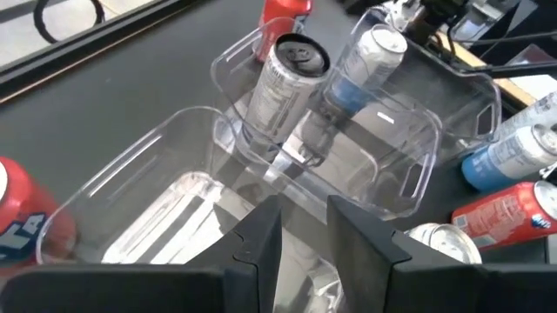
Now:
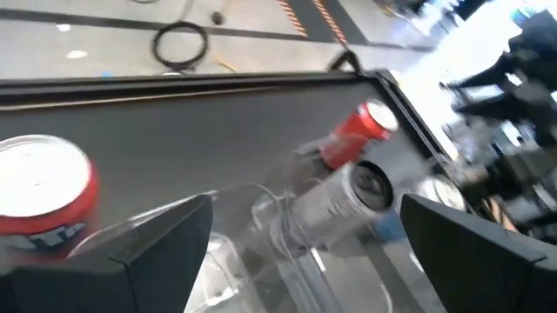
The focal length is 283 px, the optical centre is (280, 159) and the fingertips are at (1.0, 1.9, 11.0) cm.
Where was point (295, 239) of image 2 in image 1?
[262, 143]
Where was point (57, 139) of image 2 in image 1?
out of view
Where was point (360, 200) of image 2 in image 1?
[297, 74]
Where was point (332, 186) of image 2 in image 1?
[266, 74]
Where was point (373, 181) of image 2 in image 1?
[303, 50]
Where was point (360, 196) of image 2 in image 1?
[295, 69]
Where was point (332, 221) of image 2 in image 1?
[282, 108]
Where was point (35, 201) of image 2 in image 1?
out of view
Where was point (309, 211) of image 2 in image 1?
[260, 111]
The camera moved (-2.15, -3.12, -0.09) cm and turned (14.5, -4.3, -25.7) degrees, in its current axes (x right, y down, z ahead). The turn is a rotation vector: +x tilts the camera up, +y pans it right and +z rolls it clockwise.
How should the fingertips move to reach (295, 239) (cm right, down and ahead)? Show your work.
In image 1: (262, 143)
Lens distortion: small
Without the rotation = (262, 143) rotated by (-14.5, 4.3, 25.7) degrees = (275, 211)
Shift in y = 211 - 239 = -28 px
Pixels from centre = 211 - 159 = 52 px
Depth = (focal length · move down - pixels from centre · move ahead) / shift = (283 · (-3.12) - 52 · (-0.09)) / (-28) = (-882.96 - (-4.68)) / (-28) = -878.28 / (-28) = 31.4 cm
Right of the camera = (x - centre x) · depth / focal length = (295 - 280) · 31.4 / 283 = 1.7 cm
Down from the camera = (y - centre y) · depth / focal length = (239 - 159) · 31.4 / 283 = 8.9 cm
Offset = (right, down, depth) - fingertips = (1.7, 8.9, 31.4) - (1.0, 1.9, 11.0) = (0.7, 7.0, 20.4) cm
Would closing now pinch that exact spot? no
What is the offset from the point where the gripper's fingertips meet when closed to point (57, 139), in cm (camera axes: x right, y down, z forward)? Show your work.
In image 1: out of view, so can't triangulate
Depth by eye ≈ 17.8 cm
Right of the camera ≈ -14.3 cm
Down from the camera ≈ -1.3 cm
Offset = (right, down, depth) - fingertips = (-14.3, -1.3, 17.8) - (1.0, 1.9, 11.0) = (-15.3, -3.2, 6.8) cm
Would closing now pinch that exact spot? no
